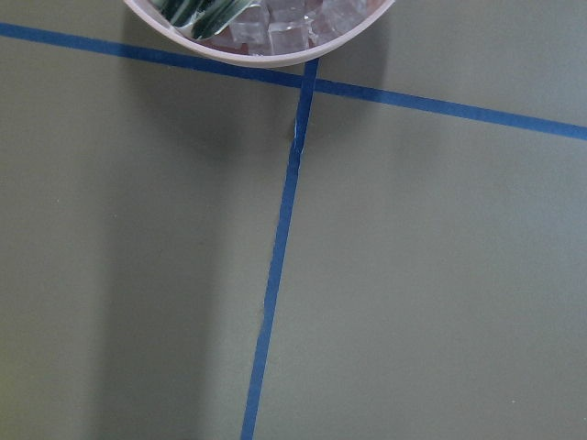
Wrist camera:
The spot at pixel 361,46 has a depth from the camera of 33 centimetres.
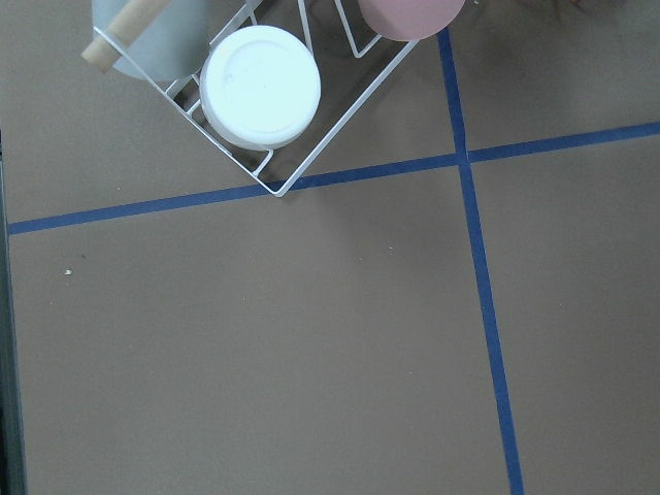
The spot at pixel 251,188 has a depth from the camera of 40 centimetres.
